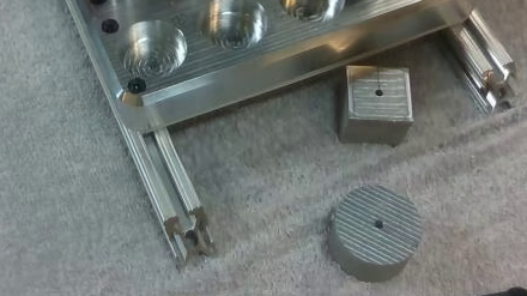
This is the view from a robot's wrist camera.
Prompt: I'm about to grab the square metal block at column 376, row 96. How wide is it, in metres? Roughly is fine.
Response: 0.04m

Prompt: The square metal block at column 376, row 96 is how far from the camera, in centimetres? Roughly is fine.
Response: 45cm

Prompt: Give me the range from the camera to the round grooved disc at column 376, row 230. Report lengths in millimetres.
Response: 408mm

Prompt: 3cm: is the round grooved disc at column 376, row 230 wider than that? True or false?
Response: true

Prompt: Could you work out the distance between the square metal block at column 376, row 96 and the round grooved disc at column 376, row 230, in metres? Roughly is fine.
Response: 0.09m

